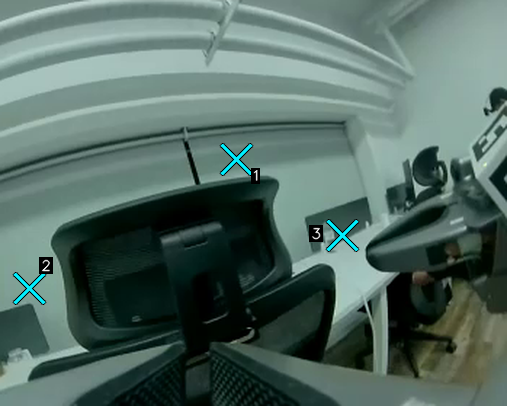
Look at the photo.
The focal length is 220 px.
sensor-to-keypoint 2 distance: 0.70 meters
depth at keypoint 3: 1.58 meters
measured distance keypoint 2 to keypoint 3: 2.00 meters
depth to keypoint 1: 1.54 meters
